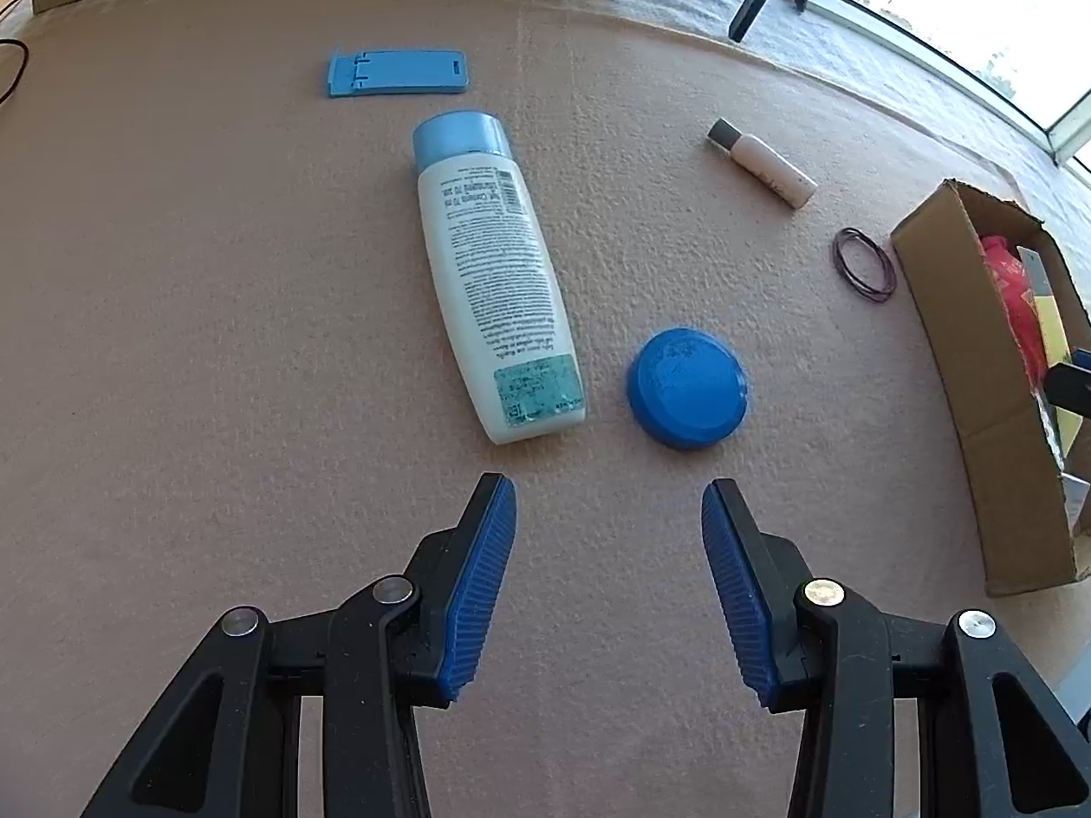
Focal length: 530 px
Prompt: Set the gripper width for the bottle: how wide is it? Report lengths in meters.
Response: approx. 0.045 m

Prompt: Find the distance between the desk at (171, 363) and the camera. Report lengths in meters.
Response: approx. 0.153 m

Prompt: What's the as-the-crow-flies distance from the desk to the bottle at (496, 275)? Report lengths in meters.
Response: approx. 0.135 m

